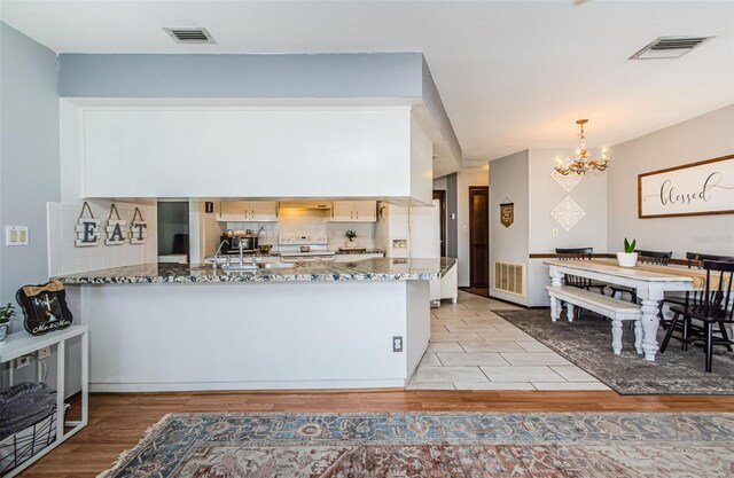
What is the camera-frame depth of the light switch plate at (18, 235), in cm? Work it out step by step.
Edges: (5, 235), (28, 235)
True size across the line of sight ~ 14.3 cm
Size in pixels = 28 - 5 = 23 px
Focal length ~ 360 px
Distance = focal length * true size / size in pixels = 360 * 14.3 / 23 = 223.8 cm
